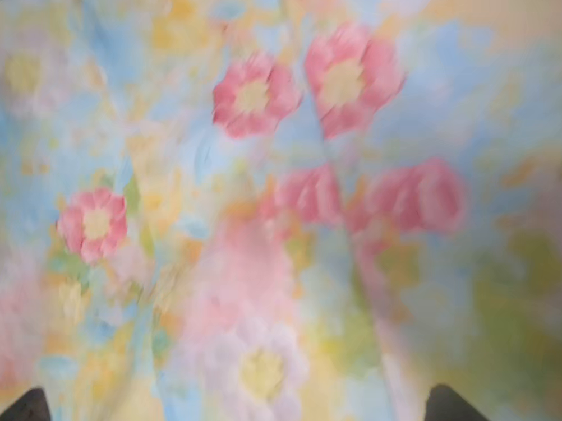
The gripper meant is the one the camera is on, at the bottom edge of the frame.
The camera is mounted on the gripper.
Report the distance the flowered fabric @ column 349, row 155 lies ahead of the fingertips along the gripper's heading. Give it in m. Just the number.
0.090
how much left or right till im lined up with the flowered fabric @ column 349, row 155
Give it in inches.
2.0 right
